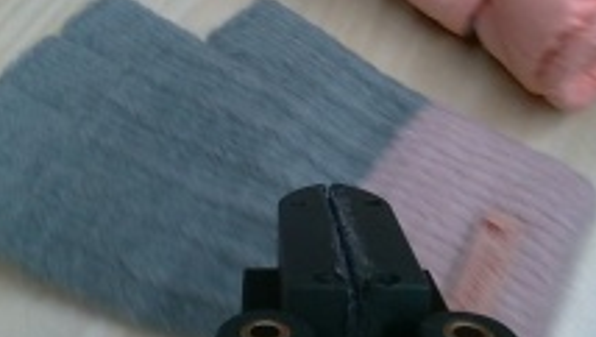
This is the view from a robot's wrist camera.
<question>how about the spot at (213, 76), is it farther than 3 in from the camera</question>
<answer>Yes</answer>
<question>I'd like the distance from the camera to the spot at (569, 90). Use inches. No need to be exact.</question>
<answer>7</answer>
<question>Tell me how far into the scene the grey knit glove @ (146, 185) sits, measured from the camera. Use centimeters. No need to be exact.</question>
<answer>16</answer>
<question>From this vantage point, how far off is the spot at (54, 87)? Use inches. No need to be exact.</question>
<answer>7</answer>
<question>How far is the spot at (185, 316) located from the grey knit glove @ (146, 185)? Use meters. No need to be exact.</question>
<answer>0.04</answer>
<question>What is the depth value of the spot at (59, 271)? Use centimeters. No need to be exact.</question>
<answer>14</answer>
